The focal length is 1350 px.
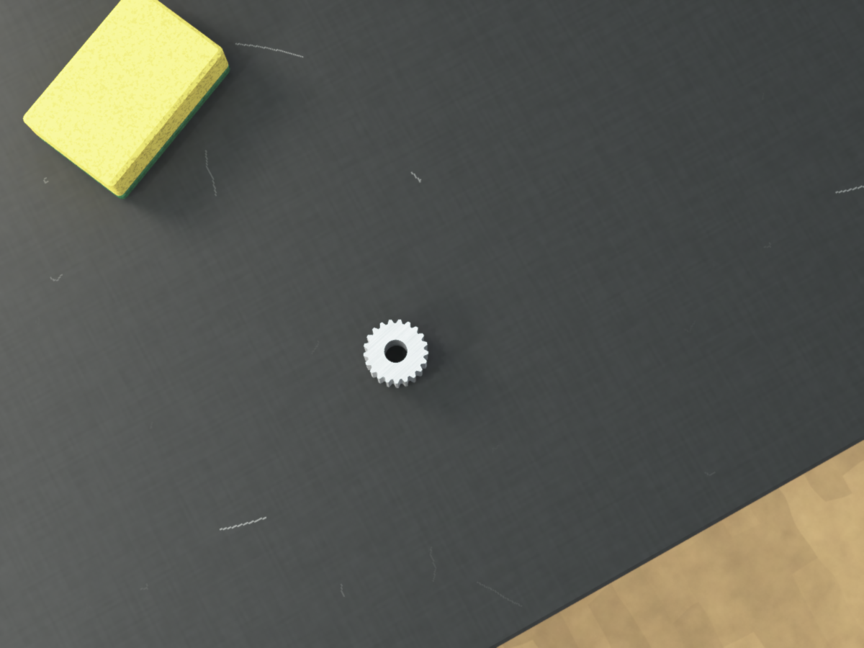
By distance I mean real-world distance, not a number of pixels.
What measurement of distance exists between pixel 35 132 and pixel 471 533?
0.293 metres

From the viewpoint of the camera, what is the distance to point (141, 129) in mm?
656

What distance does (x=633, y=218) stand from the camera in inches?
26.72

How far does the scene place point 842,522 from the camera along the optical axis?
5.203 ft

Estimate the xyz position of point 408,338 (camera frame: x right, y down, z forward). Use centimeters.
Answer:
(-1.1, 0.7, 64.8)

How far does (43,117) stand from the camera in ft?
2.153

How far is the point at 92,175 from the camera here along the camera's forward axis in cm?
66.4

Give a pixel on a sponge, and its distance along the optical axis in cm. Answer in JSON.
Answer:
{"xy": [128, 93], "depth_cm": 65.8}

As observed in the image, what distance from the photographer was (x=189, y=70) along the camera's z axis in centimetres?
66.0

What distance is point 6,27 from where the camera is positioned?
69.3 centimetres

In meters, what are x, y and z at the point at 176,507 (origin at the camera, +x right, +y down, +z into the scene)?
(-0.124, 0.089, 0.655)

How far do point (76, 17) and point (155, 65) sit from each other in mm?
66

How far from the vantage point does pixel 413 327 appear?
64.9 cm

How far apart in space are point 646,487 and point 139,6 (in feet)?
1.126

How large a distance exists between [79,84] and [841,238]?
1.265 ft
